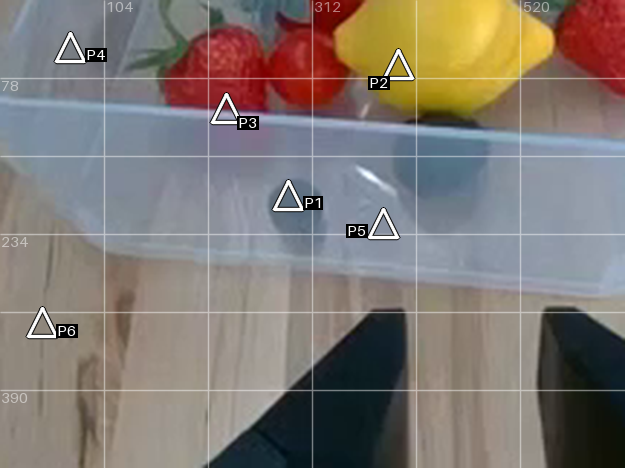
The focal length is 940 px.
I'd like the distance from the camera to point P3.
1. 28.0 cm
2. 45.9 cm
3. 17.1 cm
1.
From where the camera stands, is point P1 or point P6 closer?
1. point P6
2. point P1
2.
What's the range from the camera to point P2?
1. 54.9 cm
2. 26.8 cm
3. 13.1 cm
2.
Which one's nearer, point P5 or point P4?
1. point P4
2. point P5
2.
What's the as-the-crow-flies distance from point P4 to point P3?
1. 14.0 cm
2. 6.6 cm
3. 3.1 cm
2.
